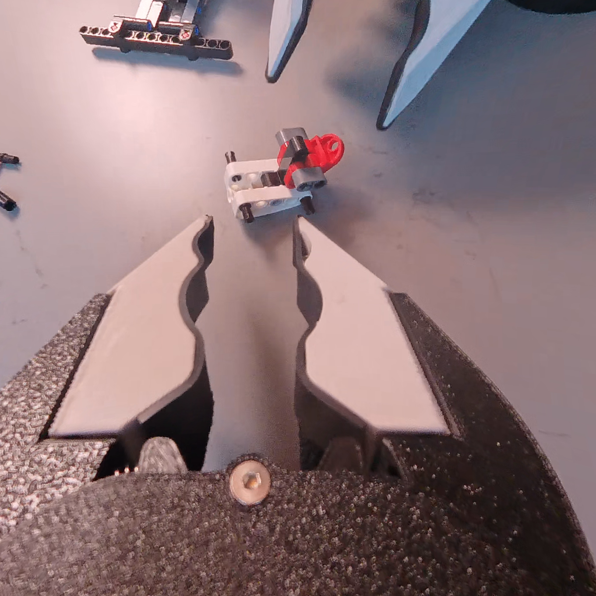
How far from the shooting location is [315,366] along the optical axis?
78 mm

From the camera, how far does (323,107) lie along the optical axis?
0.639 feet

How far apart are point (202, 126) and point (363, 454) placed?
0.189 m

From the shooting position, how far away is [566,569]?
0.056m

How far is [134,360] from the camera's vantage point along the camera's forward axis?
0.075 meters

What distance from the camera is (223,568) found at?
0.155 feet

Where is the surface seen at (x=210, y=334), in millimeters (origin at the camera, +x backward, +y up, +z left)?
(-163, -16, 42)

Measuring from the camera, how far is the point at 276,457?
15.2 centimetres

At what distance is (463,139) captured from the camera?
0.190m

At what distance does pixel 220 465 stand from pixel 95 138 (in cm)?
18.9

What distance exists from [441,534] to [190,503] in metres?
0.034

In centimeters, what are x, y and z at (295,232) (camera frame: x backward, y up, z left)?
(-14.0, 2.7, 0.2)

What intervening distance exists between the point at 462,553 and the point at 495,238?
0.512ft

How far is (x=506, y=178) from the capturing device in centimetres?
18.4

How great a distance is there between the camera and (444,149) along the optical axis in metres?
0.188

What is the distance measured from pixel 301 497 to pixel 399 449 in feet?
0.068

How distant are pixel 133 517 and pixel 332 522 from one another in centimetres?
2.7

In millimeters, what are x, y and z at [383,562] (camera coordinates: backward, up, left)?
(-50, -33, -10)
